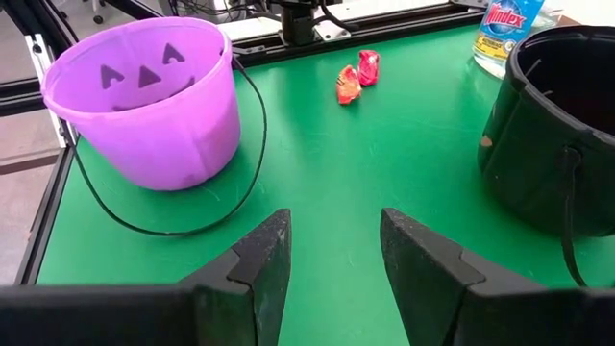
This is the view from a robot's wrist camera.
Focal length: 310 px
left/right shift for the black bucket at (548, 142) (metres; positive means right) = 0.171
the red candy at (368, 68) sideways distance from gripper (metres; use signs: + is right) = 0.083
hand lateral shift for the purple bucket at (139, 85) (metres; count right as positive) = -0.219
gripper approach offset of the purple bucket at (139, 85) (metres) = 0.302
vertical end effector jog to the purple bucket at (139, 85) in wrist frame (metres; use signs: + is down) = -0.020
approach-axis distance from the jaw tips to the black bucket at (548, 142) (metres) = 0.131
